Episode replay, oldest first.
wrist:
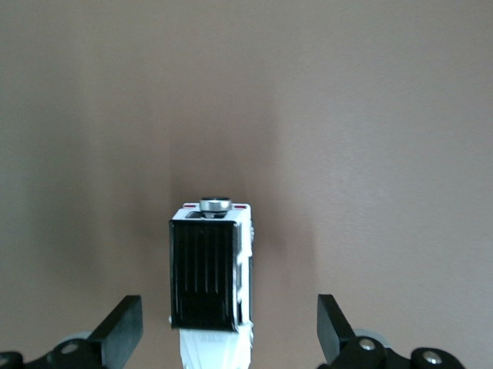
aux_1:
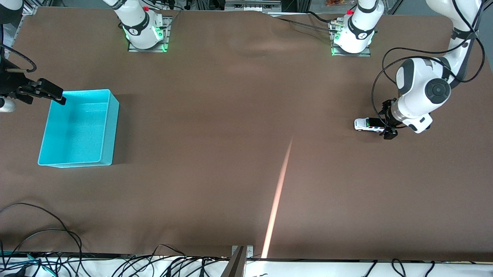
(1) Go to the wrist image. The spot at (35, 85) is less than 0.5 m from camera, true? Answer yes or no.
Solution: yes
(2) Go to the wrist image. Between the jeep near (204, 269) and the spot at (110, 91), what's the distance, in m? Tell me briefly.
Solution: Somewhere around 0.159 m.
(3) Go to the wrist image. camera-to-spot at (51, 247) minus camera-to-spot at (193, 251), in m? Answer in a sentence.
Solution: It's 0.069 m deeper.
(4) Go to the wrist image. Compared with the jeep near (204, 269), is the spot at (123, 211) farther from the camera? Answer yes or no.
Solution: yes
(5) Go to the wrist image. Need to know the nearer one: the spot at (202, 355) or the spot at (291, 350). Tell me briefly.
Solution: Looks like the spot at (202, 355).
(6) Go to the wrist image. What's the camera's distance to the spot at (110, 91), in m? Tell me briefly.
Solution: Close to 0.233 m.
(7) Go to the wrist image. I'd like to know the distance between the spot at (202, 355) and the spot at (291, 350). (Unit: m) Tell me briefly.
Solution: Around 0.074 m.
